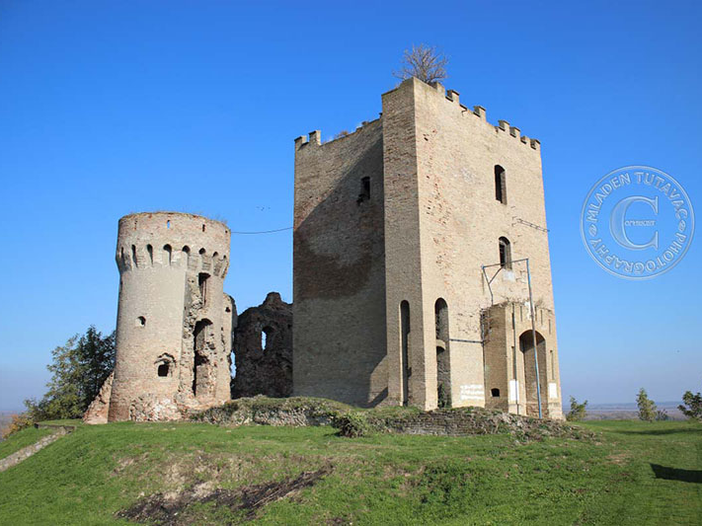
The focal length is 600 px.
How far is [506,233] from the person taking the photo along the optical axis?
26667mm

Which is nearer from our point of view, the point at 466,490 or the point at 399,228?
the point at 466,490

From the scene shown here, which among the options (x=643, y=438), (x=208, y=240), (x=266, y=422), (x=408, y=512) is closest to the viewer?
(x=408, y=512)

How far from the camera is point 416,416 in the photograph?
1754 cm

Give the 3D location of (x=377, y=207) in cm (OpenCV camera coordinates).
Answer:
(112, -232, 2496)

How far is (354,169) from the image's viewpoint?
2641cm

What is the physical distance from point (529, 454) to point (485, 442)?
1852 mm

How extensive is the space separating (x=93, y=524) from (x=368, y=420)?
7.81 meters

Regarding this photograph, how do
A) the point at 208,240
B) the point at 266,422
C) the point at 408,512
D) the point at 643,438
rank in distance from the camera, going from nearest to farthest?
1. the point at 408,512
2. the point at 643,438
3. the point at 266,422
4. the point at 208,240

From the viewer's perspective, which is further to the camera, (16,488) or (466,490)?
(16,488)

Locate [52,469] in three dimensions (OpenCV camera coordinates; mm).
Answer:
(-9089, 6293, 18429)

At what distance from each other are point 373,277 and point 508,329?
227 inches

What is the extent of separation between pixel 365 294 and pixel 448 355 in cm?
462

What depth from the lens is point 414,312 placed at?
815 inches

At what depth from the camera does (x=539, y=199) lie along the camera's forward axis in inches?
1157

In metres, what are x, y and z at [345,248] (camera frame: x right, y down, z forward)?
(-0.25, -0.65, 25.92)

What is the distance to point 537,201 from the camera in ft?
95.9

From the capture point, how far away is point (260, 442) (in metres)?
16.7

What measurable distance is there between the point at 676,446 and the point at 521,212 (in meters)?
15.3

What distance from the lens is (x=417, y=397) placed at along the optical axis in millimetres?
20030

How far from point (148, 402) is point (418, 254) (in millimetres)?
13102

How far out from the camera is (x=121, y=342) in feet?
85.1

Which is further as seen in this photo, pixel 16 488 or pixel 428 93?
pixel 428 93
